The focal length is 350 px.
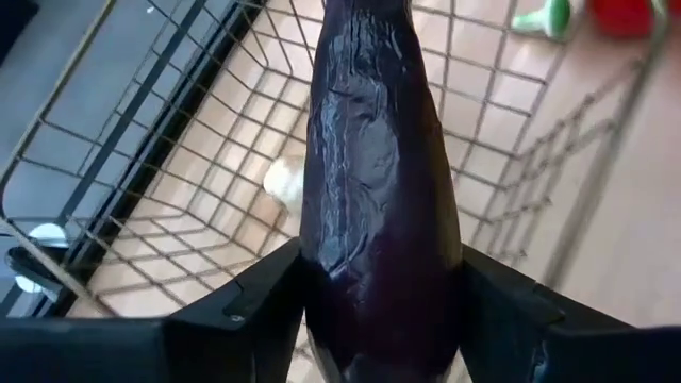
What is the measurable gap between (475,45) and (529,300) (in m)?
0.258

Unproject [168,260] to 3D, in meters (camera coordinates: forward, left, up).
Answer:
(0.305, 0.156, -0.058)

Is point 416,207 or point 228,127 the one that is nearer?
point 416,207

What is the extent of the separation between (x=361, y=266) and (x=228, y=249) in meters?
0.241

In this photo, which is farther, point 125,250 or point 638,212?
point 125,250

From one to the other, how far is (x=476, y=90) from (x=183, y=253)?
0.918 feet

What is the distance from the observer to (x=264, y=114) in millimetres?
315

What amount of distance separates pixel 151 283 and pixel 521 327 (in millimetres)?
321

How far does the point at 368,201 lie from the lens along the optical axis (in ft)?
0.259

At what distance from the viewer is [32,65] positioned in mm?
1829

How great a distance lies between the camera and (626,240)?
213 mm

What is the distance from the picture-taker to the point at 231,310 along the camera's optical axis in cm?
6.2

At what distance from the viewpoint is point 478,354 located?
8.4cm

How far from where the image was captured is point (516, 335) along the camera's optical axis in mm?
69

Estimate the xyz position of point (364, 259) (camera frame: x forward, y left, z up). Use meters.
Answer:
(0.077, -0.005, -0.014)

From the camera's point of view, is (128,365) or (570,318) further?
(570,318)

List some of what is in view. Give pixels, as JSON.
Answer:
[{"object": "wire basket", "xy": [160, 202]}]

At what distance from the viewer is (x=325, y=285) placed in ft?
0.264
